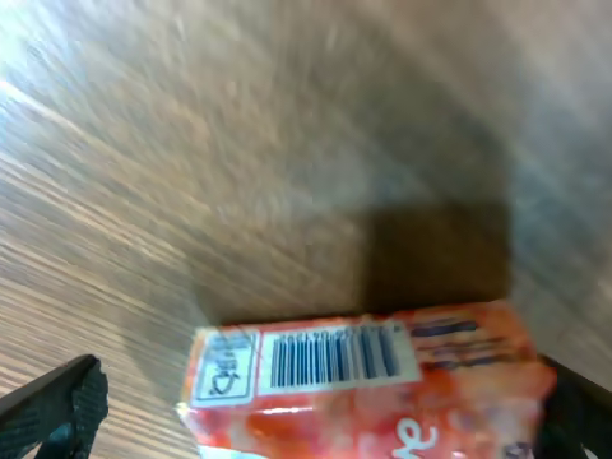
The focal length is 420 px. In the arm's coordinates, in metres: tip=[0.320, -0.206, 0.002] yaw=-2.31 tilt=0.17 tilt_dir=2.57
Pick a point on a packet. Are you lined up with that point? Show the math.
Packet: pixel (421, 383)
Spot straight below the gripper: (308, 329)
Offset right in the image ≈ 0.022 m
Offset up in the image ≈ 0.013 m, ignoring height (the point only appears below the landing spot because of the viewpoint)
Image right, in the arm's axes = (cos(yaw), sin(yaw)) = (cos(-2.31), sin(-2.31)) = (-0.674, -0.739)
Image up, in the arm's axes = (-sin(yaw), cos(yaw)) = (0.739, -0.674)
Move = offset right × image right + offset up × image up = 0.022 × (-0.674, -0.739) + 0.013 × (0.739, -0.674) = (-0.005, -0.025) m
Target = tip + move = (0.320, -0.206) + (-0.005, -0.025) = (0.315, -0.231) m
Length of the move = √((-0.005)² + (-0.025)²) = 0.025 m
Lined up (within 0.02 m)? 0.025 ≥ 0.02, so no
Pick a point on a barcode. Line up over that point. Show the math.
Barcode: pixel (328, 357)
Spot straight below the gripper: (308, 329)
Offset right in the image ≈ 0.004 m
Offset up in the image ≈ 0.010 m, ignoring height (the point only appears below the landing spot because of the viewpoint)
Image right, in the arm's axes = (cos(yaw), sin(yaw)) = (cos(-2.31), sin(-2.31)) = (-0.674, -0.739)
Image up, in the arm's axes = (-sin(yaw), cos(yaw)) = (0.739, -0.674)
Move = offset right × image right + offset up × image up = 0.004 × (-0.674, -0.739) + 0.010 × (0.739, -0.674) = (0.005, -0.010) m
Target = tip + move = (0.320, -0.206) + (0.005, -0.010) = (0.325, -0.216) m
Length of the move = √(0.005² + (-0.010)²) = 0.011 m
Already lined up (within 0.02 m)? 0.011 < 0.02, so yes
